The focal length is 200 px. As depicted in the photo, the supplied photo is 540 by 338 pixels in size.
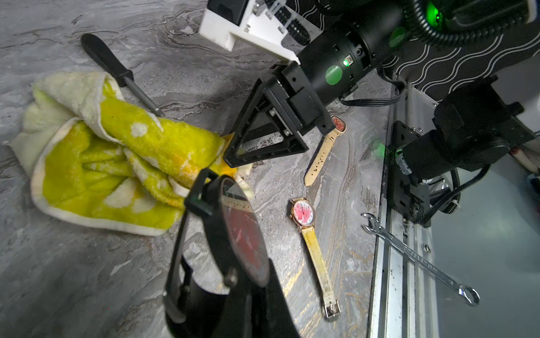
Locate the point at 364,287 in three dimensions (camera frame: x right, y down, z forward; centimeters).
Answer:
(10.9, 12.9, 25.1)

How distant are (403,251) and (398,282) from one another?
0.132ft

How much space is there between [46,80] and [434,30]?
0.35 metres

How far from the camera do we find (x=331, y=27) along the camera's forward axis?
189 mm

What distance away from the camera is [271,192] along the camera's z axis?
0.839ft

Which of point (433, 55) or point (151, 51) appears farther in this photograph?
point (433, 55)

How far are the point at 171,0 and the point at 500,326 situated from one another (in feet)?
2.27

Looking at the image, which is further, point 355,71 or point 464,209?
point 464,209

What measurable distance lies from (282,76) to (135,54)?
9.24 inches

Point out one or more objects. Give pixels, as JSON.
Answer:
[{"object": "black watch", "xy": [243, 236]}]

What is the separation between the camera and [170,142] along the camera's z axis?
0.588ft

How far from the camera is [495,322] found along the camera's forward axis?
0.30m

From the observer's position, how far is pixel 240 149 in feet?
0.70

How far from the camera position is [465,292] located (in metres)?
0.29

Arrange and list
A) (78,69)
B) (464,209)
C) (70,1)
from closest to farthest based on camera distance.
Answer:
1. (78,69)
2. (70,1)
3. (464,209)

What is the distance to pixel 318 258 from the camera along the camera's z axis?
23.5cm

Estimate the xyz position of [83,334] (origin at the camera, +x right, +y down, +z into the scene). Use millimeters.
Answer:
(-136, 113, 147)

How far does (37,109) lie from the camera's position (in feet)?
0.60
